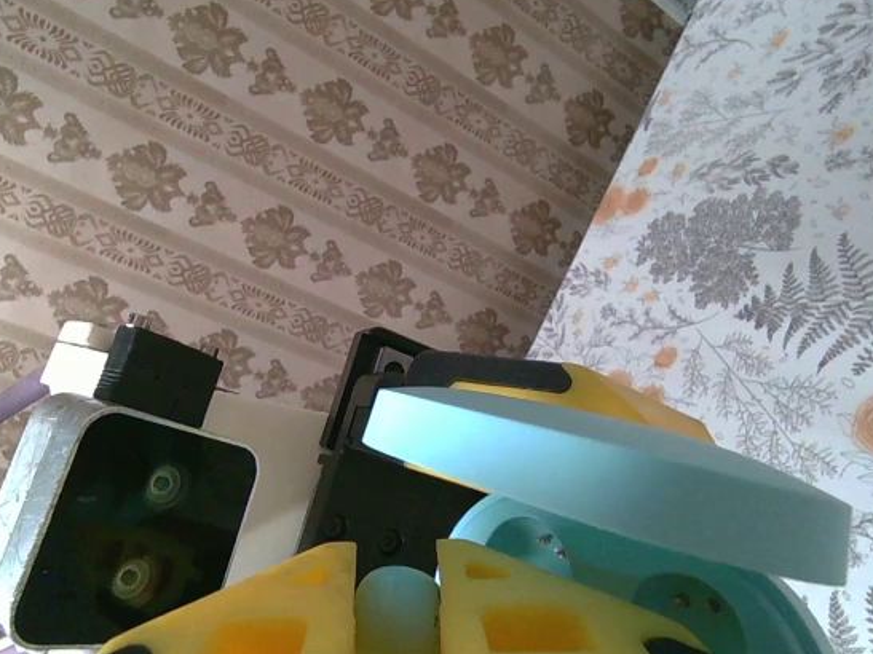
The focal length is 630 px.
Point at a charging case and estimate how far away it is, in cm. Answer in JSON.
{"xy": [675, 525], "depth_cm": 5.2}
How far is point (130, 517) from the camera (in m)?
0.112
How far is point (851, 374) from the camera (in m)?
0.387
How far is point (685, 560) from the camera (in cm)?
8.1
